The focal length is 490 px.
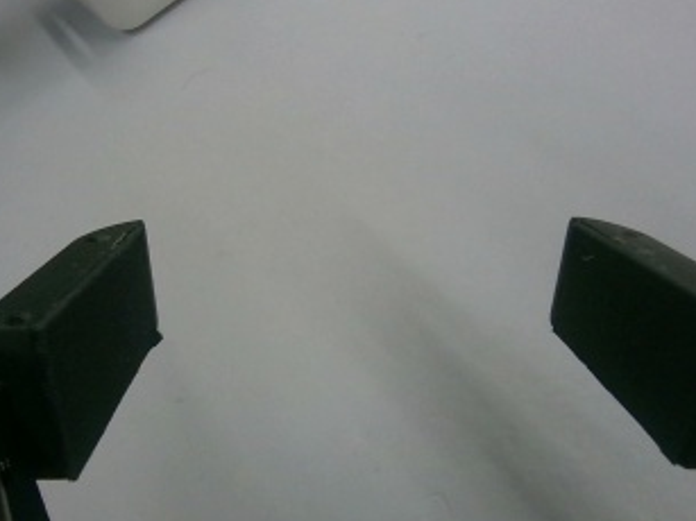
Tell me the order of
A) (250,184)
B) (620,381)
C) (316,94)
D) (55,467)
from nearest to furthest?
(55,467) → (620,381) → (250,184) → (316,94)

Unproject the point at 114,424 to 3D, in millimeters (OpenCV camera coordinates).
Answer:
(-85, 60, 173)

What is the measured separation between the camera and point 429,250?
0.180 m

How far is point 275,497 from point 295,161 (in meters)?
0.137

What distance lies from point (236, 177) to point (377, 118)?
6.9 centimetres

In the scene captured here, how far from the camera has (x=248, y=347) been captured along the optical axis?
6.97 inches

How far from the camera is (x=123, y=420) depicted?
0.569 ft

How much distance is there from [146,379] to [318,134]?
128 mm

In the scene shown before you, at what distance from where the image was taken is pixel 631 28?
213mm

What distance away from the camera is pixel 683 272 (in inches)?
3.08

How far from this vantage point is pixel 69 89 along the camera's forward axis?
0.999 ft

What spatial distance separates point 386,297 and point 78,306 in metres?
0.116

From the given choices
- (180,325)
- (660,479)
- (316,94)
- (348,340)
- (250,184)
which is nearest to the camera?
(660,479)

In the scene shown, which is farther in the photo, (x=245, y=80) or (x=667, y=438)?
(x=245, y=80)

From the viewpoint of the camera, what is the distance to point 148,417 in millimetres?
172

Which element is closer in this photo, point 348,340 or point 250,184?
point 348,340

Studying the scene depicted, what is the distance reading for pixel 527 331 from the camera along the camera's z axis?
15.6 cm

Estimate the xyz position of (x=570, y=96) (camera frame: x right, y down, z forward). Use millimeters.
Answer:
(89, -66, 201)

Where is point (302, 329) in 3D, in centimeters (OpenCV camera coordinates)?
(-1.6, 2.5, 17.6)

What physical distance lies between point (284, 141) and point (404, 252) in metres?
0.087

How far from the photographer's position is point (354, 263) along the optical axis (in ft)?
0.607

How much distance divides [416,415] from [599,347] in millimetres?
71

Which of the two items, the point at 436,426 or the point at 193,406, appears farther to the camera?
the point at 193,406
